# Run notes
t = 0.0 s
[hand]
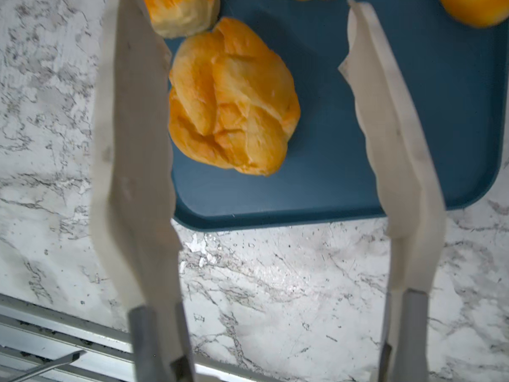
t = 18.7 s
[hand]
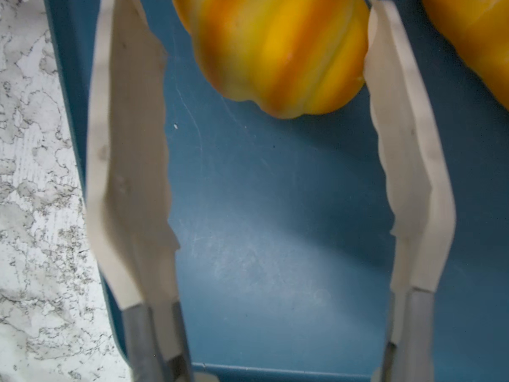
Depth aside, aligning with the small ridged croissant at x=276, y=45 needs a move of 0 centimeters to the left and 9 centimeters up.
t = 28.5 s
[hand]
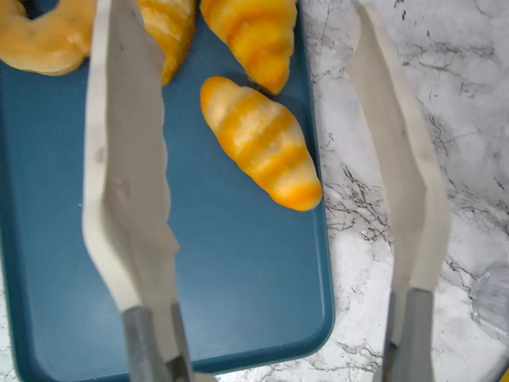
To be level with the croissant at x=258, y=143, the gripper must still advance 16 centimeters.
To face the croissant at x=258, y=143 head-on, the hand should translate 2 centimeters to the left and 4 centimeters up.
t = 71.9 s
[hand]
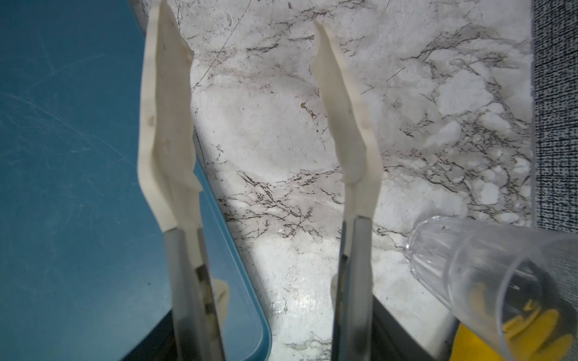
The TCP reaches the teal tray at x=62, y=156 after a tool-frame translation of 18 centimeters to the left, 2 centimeters up and 10 centimeters forward.
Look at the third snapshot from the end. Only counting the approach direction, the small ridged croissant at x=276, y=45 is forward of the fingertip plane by 5 centimeters.
